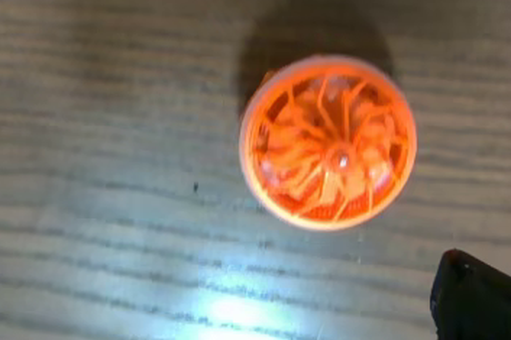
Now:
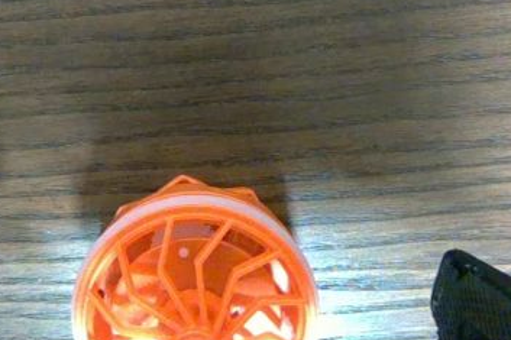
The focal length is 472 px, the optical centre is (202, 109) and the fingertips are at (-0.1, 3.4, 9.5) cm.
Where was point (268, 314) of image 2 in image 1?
[381, 151]
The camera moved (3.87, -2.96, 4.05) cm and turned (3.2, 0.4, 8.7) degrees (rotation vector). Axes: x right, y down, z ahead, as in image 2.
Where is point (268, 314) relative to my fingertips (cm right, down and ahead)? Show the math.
Match in image 1: (381, 151)
Lens distortion: small
Corrected for the turn = (381, 151) rotated by (-3.2, -0.4, -8.7) degrees = (384, 150)
Shift in y = 150 − 314 = -164 px
Pixels from centre = 150 − 109 = 41 px
Depth = (focal length × move down − pixels from centre × move ahead) ÷ shift = (472 × (-2.96) − 41 × 4.05) ÷ (-164) = (-1397.12 − 166.05) ÷ (-164) = -1563.17 ÷ (-164) = 9.5 cm
Right of the camera = (x − centre x) × depth ÷ focal length = (268 − 202) × 9.5 ÷ 472 = 1.3 cm
Down from the camera = (y − centre y) × depth ÷ focal length = (314 − 109) × 9.5 ÷ 472 = 4.1 cm
From the fingertips = (right, down, depth) − fingertips = (1.3, 4.1, 9.5) − (-0.1, 3.4, 9.5) = (1.4, 0.7, 0.0) cm
Is that point where the fingertips would close? yes
